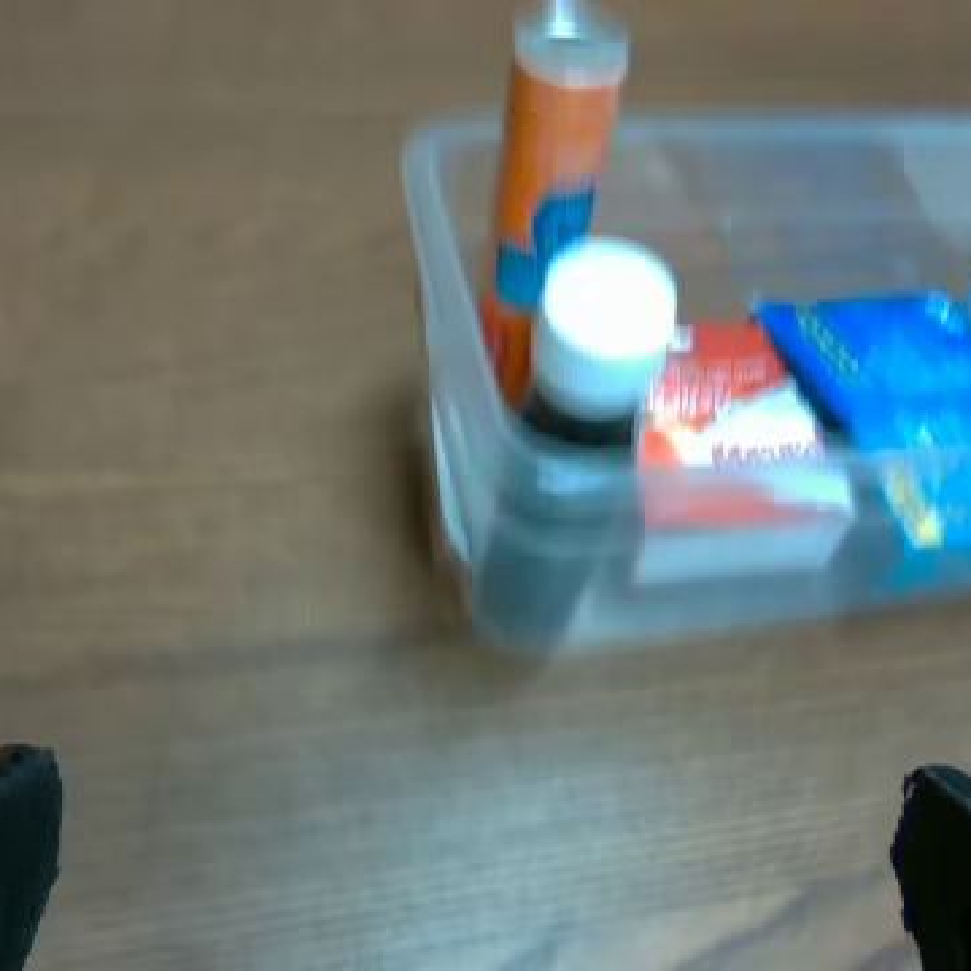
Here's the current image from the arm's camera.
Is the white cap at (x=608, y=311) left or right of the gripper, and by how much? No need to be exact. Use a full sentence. The sideways correction needed to align the end effector with the white cap at (x=608, y=311) is 0.03 meters to the right.
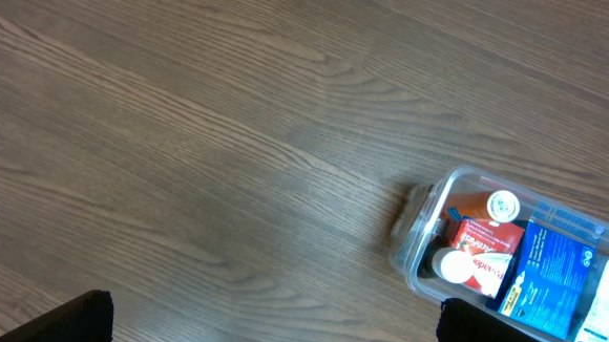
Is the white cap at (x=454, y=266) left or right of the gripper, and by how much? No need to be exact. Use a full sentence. The sideways correction needed to align the end effector with the white cap at (x=454, y=266) is 0.16 meters to the right.
